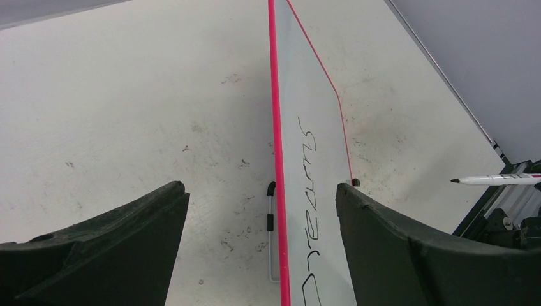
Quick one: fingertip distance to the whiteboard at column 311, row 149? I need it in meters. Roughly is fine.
0.17 m.
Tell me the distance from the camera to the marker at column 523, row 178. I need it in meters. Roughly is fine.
0.24 m.
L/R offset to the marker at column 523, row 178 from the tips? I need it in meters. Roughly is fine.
Right: 0.23 m.
